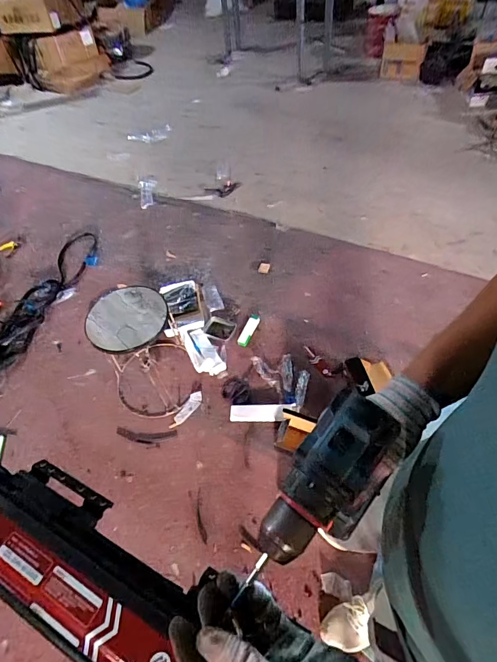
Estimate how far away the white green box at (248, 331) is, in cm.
184.6
